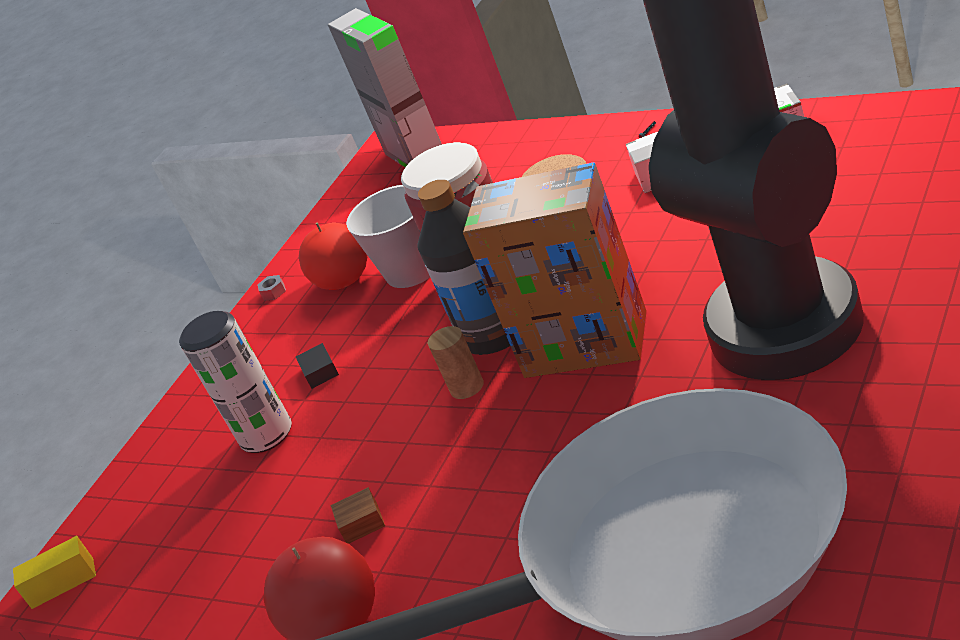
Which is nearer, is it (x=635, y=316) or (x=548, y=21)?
(x=635, y=316)

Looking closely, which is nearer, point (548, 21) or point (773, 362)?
point (773, 362)

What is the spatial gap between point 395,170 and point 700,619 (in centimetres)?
81.6

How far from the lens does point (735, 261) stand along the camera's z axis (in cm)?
112.1

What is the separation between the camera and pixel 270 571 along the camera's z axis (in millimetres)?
1071

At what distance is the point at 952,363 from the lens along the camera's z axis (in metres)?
1.101

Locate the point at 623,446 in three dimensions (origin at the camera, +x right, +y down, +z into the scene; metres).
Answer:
(0.113, 0.099, 1.118)

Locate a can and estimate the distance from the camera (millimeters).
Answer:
[235,381], 1263 millimeters

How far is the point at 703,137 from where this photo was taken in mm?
1054

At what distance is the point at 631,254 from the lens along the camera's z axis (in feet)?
4.471

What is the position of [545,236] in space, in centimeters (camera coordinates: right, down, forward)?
(5.4, -6.8, 116.6)

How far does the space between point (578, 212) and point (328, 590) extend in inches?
14.06

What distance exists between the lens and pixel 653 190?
3.679ft

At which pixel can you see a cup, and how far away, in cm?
(390, 244), 140.9 cm

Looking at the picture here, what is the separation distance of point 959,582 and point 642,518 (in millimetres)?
239

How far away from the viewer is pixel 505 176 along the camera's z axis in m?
1.562

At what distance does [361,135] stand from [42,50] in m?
1.928

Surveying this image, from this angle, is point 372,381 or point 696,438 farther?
point 372,381

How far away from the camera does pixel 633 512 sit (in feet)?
3.562
